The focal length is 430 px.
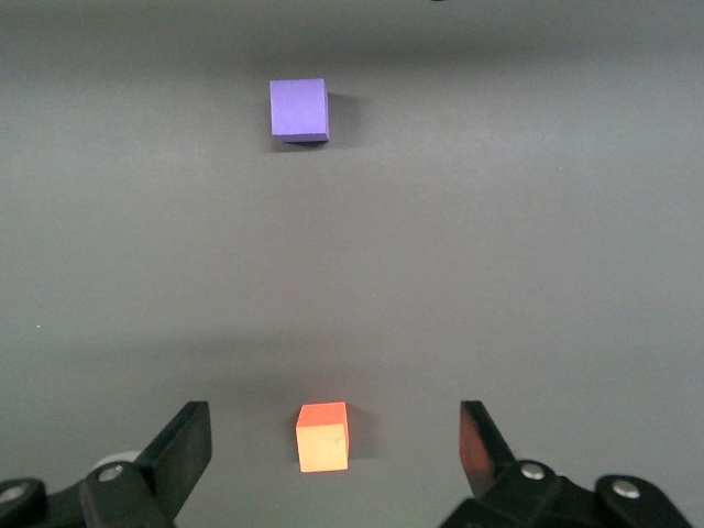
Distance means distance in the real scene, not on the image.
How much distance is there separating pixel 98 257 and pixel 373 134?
401 mm

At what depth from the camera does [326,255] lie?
22.18 inches

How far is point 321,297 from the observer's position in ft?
1.87

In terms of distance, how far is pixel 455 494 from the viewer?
60.7cm

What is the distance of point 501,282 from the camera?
566mm

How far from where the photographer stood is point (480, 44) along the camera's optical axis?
0.53 m

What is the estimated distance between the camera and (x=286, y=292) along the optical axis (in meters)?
0.57

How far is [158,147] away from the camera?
0.55 m

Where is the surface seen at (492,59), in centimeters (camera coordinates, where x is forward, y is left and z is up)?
(52.8, -17.2, 25.7)

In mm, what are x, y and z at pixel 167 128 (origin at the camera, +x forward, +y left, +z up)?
(544, 240, 177)

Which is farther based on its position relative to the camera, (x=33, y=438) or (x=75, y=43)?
(x=33, y=438)

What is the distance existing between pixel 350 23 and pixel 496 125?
223 millimetres

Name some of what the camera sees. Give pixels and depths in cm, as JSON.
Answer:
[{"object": "orange cube", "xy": [321, 437], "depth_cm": 53.2}]

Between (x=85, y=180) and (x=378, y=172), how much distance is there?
0.39m

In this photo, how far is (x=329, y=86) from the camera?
53.5 centimetres

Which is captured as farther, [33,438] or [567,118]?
[33,438]

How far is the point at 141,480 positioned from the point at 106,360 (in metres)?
0.56
